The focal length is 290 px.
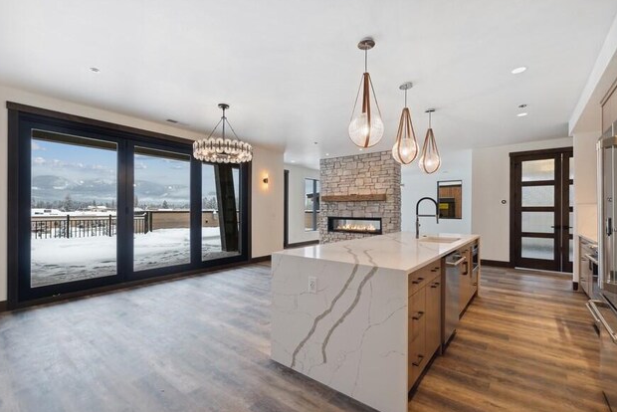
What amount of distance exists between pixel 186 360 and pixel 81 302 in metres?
2.58

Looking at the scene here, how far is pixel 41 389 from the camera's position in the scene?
2.03 m

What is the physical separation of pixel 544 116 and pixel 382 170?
3.28 meters

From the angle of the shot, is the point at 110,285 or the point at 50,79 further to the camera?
the point at 110,285

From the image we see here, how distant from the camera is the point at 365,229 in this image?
24.2 feet

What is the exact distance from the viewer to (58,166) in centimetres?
410

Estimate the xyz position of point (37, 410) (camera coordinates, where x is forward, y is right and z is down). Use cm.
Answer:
(183, -174, 131)

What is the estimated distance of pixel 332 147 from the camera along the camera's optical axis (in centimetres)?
685

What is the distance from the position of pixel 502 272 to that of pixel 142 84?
6.97 m

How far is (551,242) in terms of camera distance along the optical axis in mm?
5855

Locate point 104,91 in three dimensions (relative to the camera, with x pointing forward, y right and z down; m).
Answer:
(3.62, -2.59, -1.46)

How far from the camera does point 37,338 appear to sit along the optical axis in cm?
280

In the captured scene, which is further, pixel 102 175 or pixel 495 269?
pixel 495 269

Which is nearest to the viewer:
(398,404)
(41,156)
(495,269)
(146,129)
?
(398,404)

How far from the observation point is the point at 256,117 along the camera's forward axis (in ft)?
15.3

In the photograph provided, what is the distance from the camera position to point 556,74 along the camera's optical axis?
3.07m

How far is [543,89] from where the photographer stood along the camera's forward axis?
3451 mm

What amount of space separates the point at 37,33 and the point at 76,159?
231 cm

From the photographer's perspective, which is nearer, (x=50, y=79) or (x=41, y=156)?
(x=50, y=79)

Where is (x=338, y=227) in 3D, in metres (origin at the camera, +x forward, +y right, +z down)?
(7.91, 0.84, 0.59)

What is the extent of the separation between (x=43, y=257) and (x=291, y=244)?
6.23 metres

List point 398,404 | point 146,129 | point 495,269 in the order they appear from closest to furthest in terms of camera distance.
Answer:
point 398,404 → point 146,129 → point 495,269

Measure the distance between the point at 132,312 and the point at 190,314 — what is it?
0.74 metres
